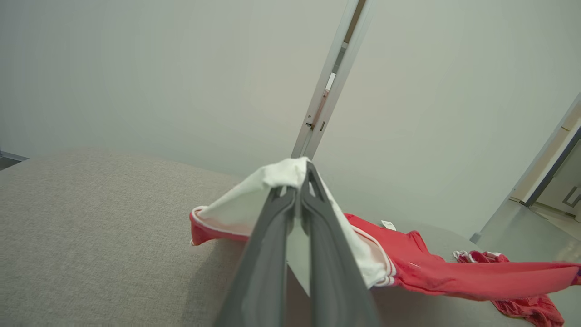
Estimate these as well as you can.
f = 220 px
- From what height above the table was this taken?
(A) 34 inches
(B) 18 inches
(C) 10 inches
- (C) 10 inches
